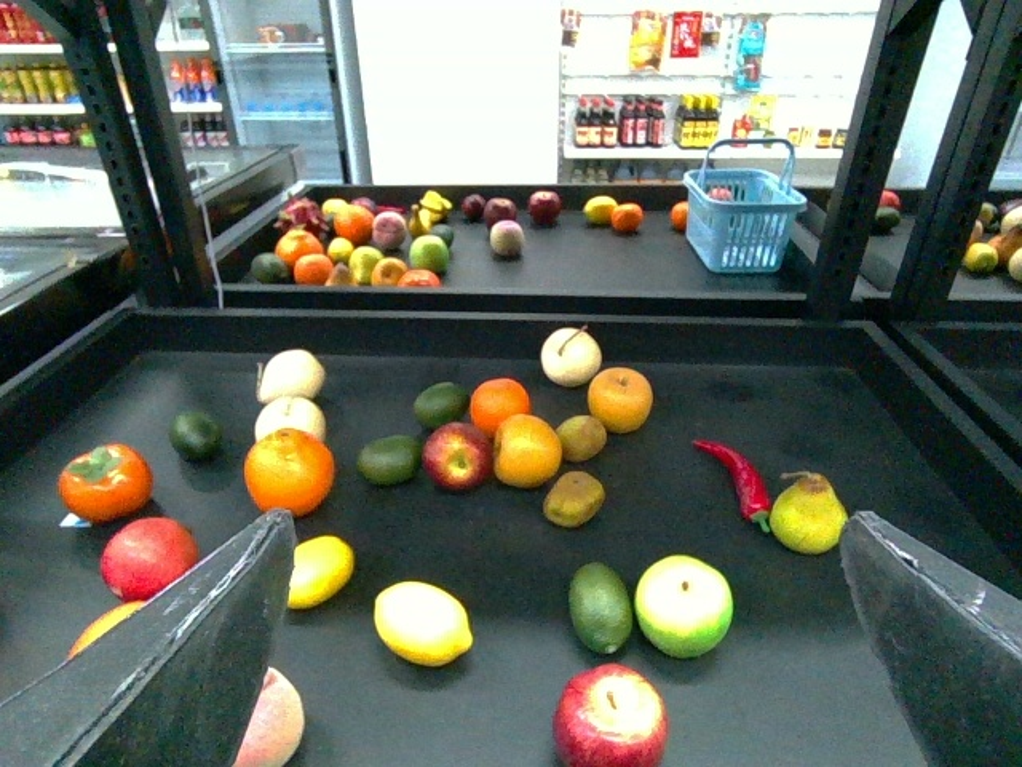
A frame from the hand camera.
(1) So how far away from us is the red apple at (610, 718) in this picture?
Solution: 453 millimetres.
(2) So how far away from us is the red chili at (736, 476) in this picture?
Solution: 752 millimetres.
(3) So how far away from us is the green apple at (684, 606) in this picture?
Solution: 541 millimetres.
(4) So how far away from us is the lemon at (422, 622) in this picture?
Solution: 543 millimetres.
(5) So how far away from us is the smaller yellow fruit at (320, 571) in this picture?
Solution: 601 millimetres.
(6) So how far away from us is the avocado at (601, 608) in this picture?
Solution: 560 millimetres.
